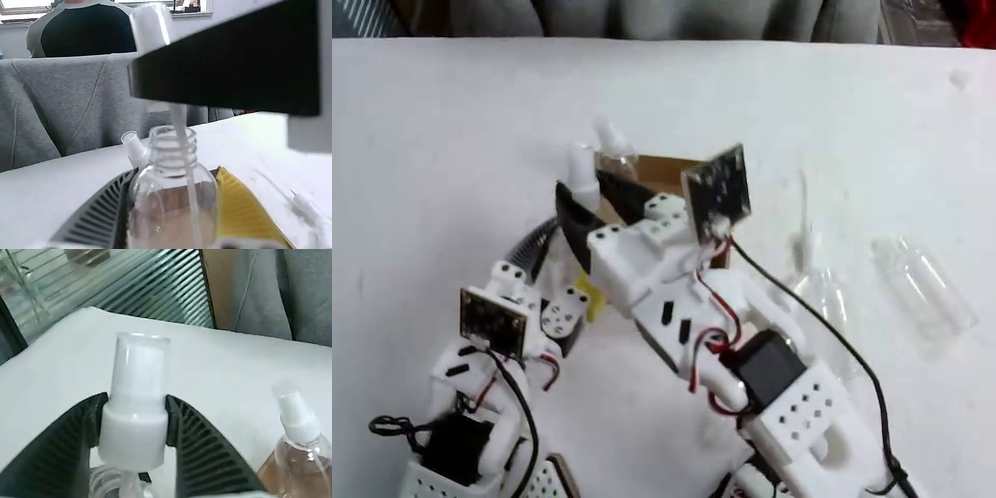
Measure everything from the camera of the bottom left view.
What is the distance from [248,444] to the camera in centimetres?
38.4

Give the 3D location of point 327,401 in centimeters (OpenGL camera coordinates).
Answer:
(18.9, -3.3, -40.9)

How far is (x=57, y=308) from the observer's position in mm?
830

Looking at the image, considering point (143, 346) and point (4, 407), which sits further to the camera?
point (4, 407)

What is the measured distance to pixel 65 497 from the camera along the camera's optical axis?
8.3 cm

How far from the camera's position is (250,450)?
1.238 feet

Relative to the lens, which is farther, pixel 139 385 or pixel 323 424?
pixel 323 424

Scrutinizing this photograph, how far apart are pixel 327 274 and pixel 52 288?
0.62 m

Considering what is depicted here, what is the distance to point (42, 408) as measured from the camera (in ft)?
1.66

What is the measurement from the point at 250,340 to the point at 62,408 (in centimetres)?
30.8

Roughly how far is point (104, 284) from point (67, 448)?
871mm

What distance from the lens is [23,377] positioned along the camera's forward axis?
22.97 inches

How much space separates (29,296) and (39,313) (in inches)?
1.86

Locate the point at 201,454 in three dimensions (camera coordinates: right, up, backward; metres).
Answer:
(0.010, -0.024, -0.100)

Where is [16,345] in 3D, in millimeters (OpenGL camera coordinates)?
(-347, 64, -757)

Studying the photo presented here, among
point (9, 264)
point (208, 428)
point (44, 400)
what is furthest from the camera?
point (9, 264)

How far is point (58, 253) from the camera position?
2.600 feet

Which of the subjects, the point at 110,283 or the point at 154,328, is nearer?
the point at 154,328

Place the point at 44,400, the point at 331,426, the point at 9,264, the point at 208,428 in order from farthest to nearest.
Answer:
the point at 9,264, the point at 44,400, the point at 331,426, the point at 208,428

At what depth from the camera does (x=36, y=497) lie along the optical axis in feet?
0.26

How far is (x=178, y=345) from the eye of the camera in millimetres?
560

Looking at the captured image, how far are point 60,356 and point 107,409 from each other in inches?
20.61

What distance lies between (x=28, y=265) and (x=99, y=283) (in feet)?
0.67
